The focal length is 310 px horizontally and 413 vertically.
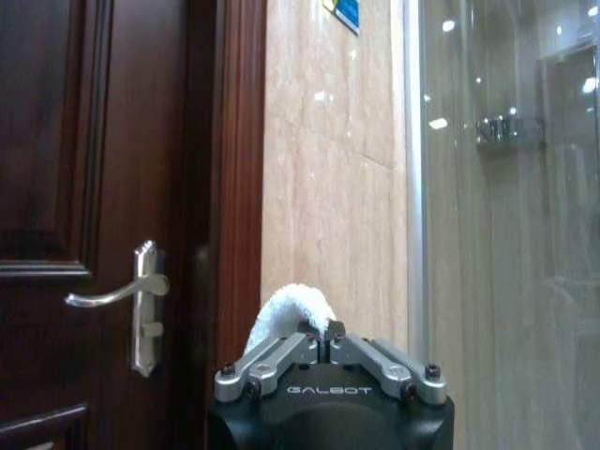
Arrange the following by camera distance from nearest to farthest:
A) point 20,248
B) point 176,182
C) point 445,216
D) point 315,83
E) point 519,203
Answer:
point 20,248
point 176,182
point 315,83
point 519,203
point 445,216

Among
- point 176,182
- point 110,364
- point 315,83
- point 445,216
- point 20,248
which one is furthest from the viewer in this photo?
point 445,216

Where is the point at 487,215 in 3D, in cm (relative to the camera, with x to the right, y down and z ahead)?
(41.7, -2.4, 68.5)

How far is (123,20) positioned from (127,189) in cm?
18.1

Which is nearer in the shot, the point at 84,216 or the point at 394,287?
the point at 84,216

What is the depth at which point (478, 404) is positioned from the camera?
666mm

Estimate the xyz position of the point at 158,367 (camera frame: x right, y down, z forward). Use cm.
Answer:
(-20.6, 14.8, 43.0)

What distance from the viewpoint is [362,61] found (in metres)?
0.676

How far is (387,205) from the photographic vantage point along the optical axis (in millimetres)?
719

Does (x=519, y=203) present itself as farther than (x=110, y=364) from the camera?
Yes

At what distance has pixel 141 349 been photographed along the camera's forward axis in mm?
412

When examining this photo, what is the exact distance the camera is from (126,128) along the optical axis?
0.420 meters

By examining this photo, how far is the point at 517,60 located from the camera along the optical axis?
0.665m

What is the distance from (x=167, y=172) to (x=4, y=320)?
0.729 feet

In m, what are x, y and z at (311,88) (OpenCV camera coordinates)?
(0.015, -0.194, 0.556)

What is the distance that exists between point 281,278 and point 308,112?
0.753ft

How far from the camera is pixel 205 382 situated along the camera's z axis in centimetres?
40.7

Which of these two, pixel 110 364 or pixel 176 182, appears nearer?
pixel 110 364

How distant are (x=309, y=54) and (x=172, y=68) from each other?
23.7 centimetres

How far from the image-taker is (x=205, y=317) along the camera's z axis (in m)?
0.410

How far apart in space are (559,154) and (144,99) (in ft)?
2.492

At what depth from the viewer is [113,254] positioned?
40.4 centimetres

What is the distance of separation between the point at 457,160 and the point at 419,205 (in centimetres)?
11.9
